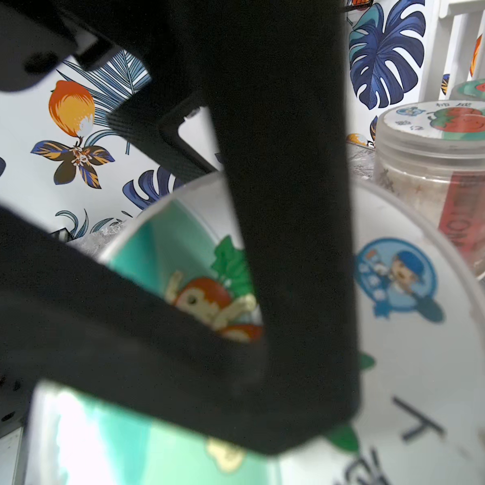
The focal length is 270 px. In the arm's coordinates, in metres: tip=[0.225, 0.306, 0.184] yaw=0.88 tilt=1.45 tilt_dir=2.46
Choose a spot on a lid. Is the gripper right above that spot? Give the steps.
Lid: pixel (458, 135)
Going straight down, the gripper lands at: (291, 446)
Gap right in the picture ≈ 0.095 m
Gap up in the picture ≈ 0.090 m
Picture right, in the arm's axes = (cos(yaw), sin(yaw)) = (cos(0.88), sin(0.88)) = (0.637, 0.771)
Picture up, in the arm's axes = (-sin(yaw), cos(yaw)) = (-0.771, 0.637)
Move = gap right * picture right + gap up * picture up = 0.095 * (0.637, 0.771) + 0.090 * (-0.771, 0.637) = (-0.009, 0.131) m
New position = tip + move = (0.225, 0.306) + (-0.009, 0.131) = (0.216, 0.437) m
Length of the move = sqrt((-0.009)^2 + 0.131^2) = 0.131 m
Lined up (within 0.02 m)? 0.131 >= 0.02, so no
